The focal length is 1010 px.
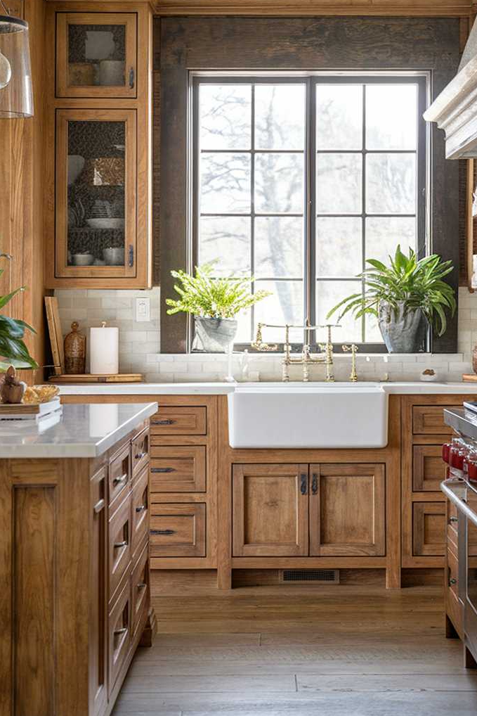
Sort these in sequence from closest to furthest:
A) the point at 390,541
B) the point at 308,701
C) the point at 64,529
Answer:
the point at 64,529, the point at 308,701, the point at 390,541

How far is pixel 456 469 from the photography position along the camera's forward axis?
3578mm

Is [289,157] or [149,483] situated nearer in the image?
[149,483]

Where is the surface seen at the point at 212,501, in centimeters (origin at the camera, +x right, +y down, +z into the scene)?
(-12, 68, 488)

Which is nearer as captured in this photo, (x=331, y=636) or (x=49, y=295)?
(x=331, y=636)

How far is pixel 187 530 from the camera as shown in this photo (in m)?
4.89

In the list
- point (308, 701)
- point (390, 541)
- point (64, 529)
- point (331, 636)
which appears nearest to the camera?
point (64, 529)

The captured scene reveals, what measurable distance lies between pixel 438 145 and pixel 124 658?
3.26m

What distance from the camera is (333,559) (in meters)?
4.86

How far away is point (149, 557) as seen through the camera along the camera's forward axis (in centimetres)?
437

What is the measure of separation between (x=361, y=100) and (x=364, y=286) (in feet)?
3.36

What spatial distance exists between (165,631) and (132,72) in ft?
9.05

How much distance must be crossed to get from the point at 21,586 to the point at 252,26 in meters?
3.66

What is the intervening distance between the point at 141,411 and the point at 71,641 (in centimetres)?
110

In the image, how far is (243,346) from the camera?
5.55m

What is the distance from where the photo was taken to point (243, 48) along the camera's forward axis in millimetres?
5395

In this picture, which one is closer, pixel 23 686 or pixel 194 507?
pixel 23 686

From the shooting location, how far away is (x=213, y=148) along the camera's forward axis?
18.3ft

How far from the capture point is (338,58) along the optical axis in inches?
212

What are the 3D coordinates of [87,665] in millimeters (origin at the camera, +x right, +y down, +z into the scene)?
(-387, 789, 2636)

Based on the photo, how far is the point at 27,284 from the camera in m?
5.00

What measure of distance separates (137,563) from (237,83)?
9.62 feet

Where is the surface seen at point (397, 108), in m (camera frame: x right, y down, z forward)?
(0.88, -1.37, 5.52)
